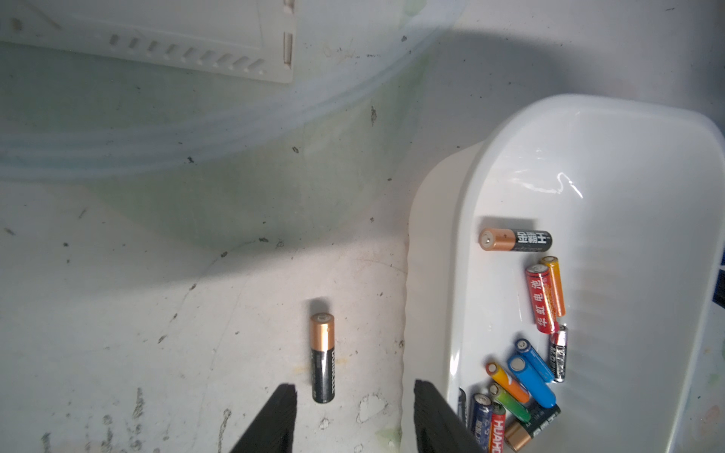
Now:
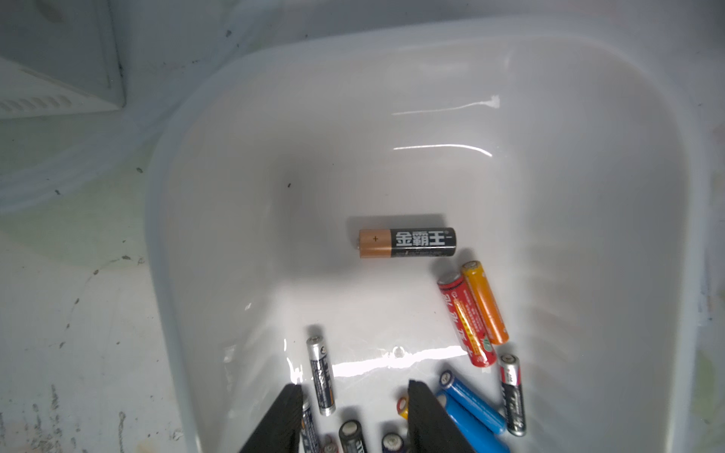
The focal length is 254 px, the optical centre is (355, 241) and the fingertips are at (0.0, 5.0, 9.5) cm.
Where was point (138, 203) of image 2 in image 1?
[289, 184]
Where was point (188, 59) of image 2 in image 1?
[364, 52]
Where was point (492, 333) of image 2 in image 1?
[557, 308]
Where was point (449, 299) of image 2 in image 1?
[538, 284]
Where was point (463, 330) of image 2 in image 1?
[544, 306]
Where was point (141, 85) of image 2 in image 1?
[314, 65]
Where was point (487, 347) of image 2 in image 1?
[554, 319]
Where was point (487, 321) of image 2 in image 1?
[555, 300]
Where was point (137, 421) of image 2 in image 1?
[245, 417]
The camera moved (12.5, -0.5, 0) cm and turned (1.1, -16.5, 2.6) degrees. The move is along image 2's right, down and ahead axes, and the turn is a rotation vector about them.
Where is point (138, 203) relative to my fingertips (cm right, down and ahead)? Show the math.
Match in image 1: (289, 184)
Lens distortion: small
Without the rotation = (289, 184) rotated by (-1.1, 16.5, -2.6) degrees = (361, 192)
Disparity in x = 361 − 138 = 223 px
Pixels from centre = 361 − 355 = 6 px
Depth = (focal length × move right − pixels from centre × move ahead) / disparity = (254 × 12.5 − 6 × 0) / 223 = (3175 − 0) / 223 = 3175 / 223 = 14.2 cm
Right of the camera = (x − centre x) × depth / focal length = (138 − 355) × 14.2 / 254 = -12.1 cm
Down from the camera = (y − centre y) × depth / focal length = (203 − 241) × 14.2 / 254 = -2.1 cm
From the fingertips = (right, down, depth) − fingertips = (-12.1, -2.1, 14.2) − (0.0, 5.0, 9.5) = (-12.1, -7.1, 4.7) cm
Would closing now pinch that exact spot? no
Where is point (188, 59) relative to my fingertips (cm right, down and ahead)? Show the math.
Match in image 1: (364, 52)
Lens distortion: small
Without the rotation = (364, 52) rotated by (-1.1, 16.5, -2.6) degrees = (430, 49)
Disparity in x = 430 − 188 = 242 px
Pixels from centre = 430 − 355 = 75 px
Depth = (focal length × move right − pixels from centre × move ahead) / disparity = (254 × 12.5 − 75 × 0) / 242 = (3175 − 0) / 242 = 3175 / 242 = 13.1 cm
Right of the camera ≈ -8.5 cm
Down from the camera ≈ -8.8 cm
From the fingertips = (right, down, depth) − fingertips = (-8.5, -8.8, 13.1) − (0.0, 5.0, 9.5) = (-8.5, -13.8, 3.6) cm
Would closing now pinch that exact spot? no
